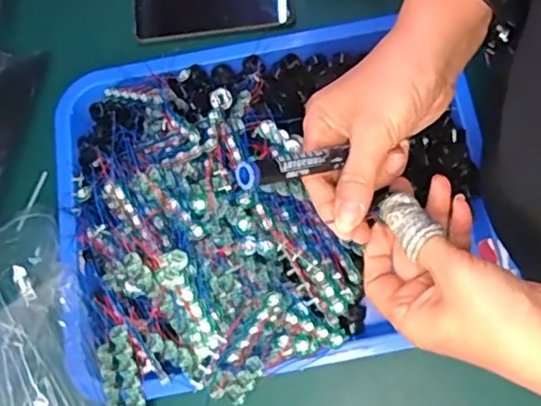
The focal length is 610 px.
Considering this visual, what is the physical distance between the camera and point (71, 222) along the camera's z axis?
553mm

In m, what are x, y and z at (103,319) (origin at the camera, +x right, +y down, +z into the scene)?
(-0.138, 0.096, 0.541)

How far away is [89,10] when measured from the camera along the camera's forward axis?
645 millimetres

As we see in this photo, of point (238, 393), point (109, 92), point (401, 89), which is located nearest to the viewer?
point (401, 89)

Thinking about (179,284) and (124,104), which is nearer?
(179,284)

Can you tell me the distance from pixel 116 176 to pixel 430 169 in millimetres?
269

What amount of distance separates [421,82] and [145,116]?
0.972 ft

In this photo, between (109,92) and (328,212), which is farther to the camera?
(109,92)

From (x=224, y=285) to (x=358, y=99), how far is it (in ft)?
0.664

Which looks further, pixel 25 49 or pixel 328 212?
pixel 25 49

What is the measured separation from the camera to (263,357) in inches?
18.58

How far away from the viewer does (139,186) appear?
51.7 centimetres

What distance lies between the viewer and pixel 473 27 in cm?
35.7

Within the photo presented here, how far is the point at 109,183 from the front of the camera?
1.731 ft

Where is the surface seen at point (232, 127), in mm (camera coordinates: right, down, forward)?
(-32, -68, 541)

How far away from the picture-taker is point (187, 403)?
540 mm

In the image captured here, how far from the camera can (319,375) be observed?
0.536m

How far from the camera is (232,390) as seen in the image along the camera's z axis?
0.476 metres

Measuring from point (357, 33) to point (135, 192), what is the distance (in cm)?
25.7

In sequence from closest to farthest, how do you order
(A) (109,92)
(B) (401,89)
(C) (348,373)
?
(B) (401,89), (C) (348,373), (A) (109,92)

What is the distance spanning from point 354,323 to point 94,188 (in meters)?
0.251

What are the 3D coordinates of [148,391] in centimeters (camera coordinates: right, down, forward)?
(-9.7, 15.1, 52.5)

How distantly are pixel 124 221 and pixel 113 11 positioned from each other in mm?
257
